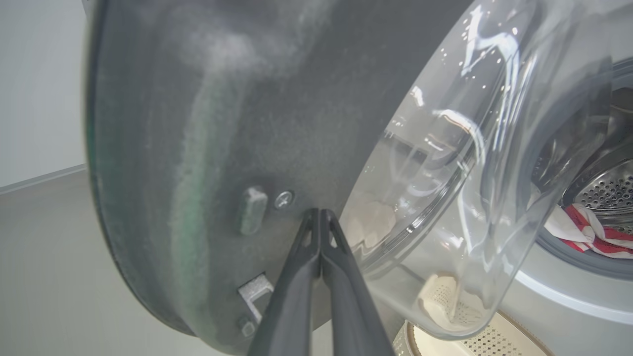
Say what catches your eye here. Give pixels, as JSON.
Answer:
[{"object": "drum", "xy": [608, 188]}, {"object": "door", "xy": [222, 124]}, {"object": "glass bowl", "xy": [470, 173]}, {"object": "clothes", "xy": [593, 232]}, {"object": "screw", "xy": [284, 199]}, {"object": "basket", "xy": [470, 341]}]

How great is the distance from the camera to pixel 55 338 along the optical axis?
39.5 centimetres

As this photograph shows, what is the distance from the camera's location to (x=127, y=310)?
45.3cm

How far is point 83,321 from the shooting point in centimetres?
42.5

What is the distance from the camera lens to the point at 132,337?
423mm

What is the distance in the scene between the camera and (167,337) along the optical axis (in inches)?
17.22

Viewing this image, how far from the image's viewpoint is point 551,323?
43.7 centimetres
